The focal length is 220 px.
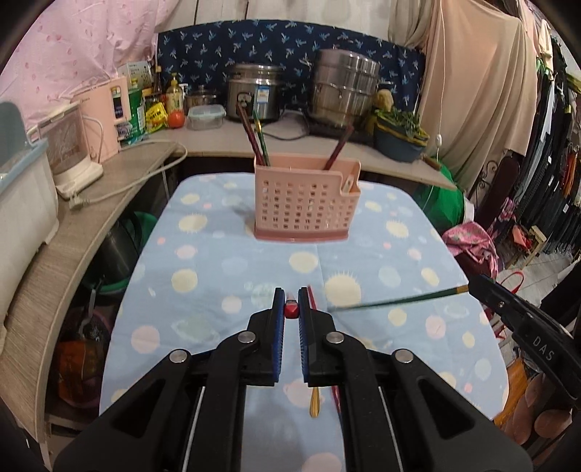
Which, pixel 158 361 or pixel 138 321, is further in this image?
pixel 138 321

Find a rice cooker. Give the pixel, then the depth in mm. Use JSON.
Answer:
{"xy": [256, 93], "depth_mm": 737}

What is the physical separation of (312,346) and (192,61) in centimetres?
131.2

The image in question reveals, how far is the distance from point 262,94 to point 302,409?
3.100ft

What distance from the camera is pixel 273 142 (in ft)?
2.288

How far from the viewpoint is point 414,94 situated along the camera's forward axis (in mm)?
876

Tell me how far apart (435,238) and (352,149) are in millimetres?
451

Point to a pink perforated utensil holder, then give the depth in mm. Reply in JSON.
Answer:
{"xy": [305, 198], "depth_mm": 357}

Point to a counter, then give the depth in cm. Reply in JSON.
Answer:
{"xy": [225, 140], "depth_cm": 67.4}

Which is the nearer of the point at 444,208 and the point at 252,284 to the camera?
the point at 252,284

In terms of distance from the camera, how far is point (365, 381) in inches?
1.97

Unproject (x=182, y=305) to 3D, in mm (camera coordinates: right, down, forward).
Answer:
(-161, 104, 292)

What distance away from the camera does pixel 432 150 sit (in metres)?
1.006

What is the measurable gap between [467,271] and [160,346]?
1.216 metres

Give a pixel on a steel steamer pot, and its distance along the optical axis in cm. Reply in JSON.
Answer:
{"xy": [343, 89], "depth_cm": 66.7}

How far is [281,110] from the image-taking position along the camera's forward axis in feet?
3.528

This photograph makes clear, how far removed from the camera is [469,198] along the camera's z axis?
1086 mm

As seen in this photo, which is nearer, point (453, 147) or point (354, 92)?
point (354, 92)

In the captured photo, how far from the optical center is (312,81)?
726 millimetres

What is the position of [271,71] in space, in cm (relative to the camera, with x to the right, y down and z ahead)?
(-8.0, -65.2, 71.0)

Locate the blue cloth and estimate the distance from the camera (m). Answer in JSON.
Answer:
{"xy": [225, 261], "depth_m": 0.364}

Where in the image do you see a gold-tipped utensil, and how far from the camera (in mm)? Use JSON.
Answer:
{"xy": [315, 399], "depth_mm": 218}

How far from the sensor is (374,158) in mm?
734
